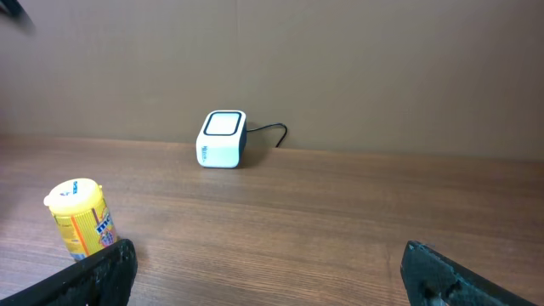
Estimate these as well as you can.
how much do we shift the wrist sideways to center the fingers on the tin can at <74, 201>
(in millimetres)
227mm to the left
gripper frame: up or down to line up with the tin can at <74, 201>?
down
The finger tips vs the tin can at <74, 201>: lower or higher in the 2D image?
lower
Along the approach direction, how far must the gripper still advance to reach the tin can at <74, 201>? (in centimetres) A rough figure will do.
19cm
